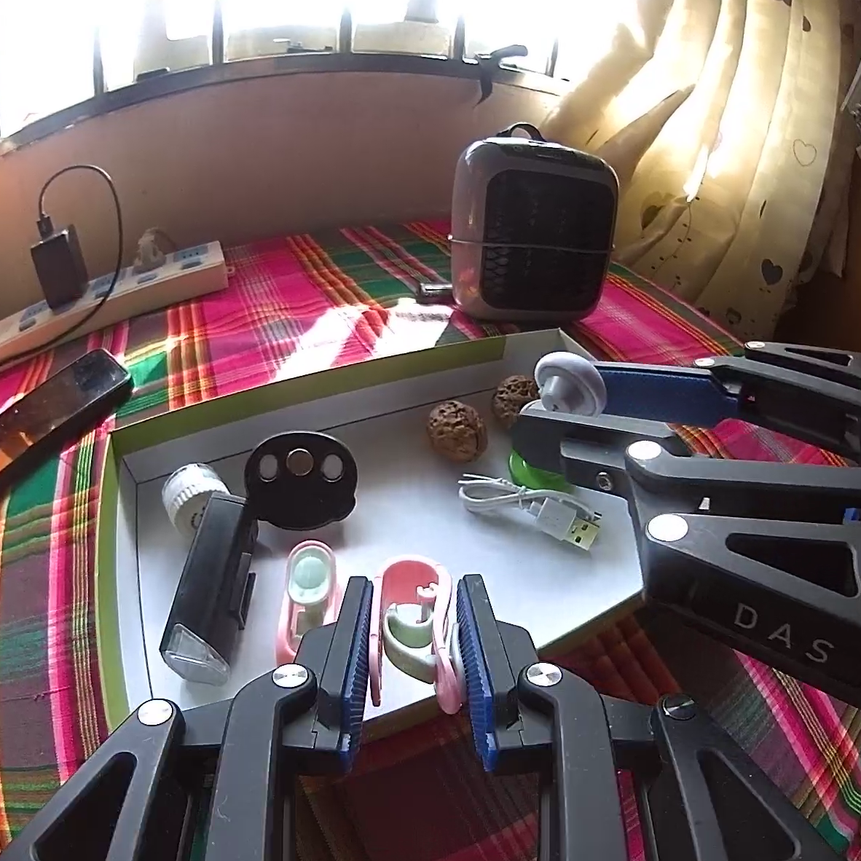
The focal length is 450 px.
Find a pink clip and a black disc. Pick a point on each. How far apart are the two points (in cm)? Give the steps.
Pink clip: pixel (413, 583), depth ~ 11.8 cm
Black disc: pixel (300, 479), depth ~ 17.6 cm
Offset in the image plane ~ 5.3 cm
Depth offset = 17.6 - 11.8 = 5.8 cm
Distance = sqrt(offset in the image plane**2 + depth offset**2) = sqrt(5.3**2 + 5.8**2) = 7.9 cm
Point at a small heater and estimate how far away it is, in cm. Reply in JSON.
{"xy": [534, 236], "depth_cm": 25.4}
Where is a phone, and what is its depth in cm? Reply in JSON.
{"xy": [28, 430], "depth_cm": 19.9}
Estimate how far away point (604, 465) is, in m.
0.10
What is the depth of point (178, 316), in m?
0.30
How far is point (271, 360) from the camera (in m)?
0.26
